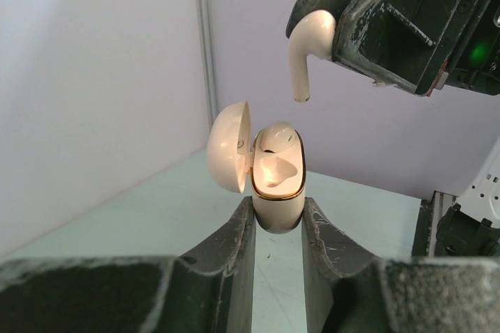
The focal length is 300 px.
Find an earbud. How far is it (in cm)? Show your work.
Pixel: (279, 134)
Opposite edges: (260, 148), (293, 128)
Size in pixels = √((293 − 260)² + (148 − 128)²) = 39 px
Real size ≈ 1.8 cm
Distance = focal length × real size ÷ size in pixels = 300 × 1.8 ÷ 39 = 13.8 cm
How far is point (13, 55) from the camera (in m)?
0.526
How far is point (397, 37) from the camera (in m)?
0.127
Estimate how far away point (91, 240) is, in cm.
61.5
